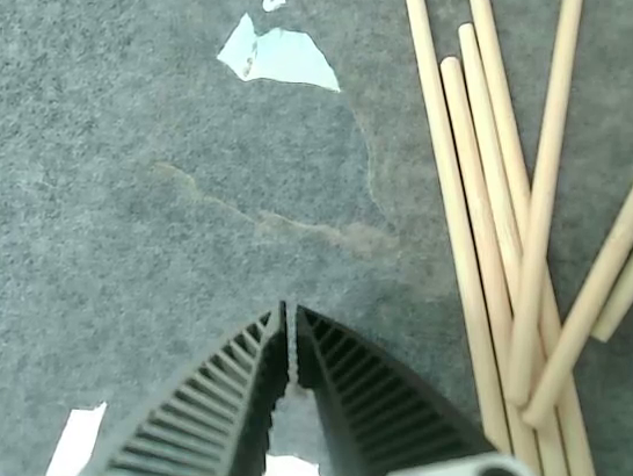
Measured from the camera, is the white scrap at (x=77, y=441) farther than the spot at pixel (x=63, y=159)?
no
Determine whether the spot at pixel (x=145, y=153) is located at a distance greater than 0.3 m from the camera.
no
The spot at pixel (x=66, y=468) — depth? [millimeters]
~162 mm
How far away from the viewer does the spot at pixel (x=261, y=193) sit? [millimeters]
~167 mm
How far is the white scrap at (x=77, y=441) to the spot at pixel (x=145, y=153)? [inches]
~3.7 in
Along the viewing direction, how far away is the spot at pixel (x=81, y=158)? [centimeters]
~18.6 cm
